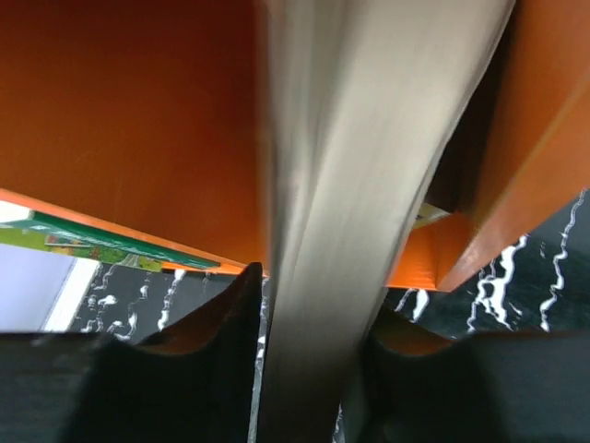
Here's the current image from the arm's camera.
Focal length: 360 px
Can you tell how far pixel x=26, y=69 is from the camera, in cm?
Roughly 11.7 cm.
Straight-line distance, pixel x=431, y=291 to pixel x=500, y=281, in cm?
About 5.4 cm.
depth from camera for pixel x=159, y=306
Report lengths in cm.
38.5 cm, roughly.
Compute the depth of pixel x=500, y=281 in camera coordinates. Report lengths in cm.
Maybe 29.3 cm.
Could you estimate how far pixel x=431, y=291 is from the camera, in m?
Around 0.307 m.
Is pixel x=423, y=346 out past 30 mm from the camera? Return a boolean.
True
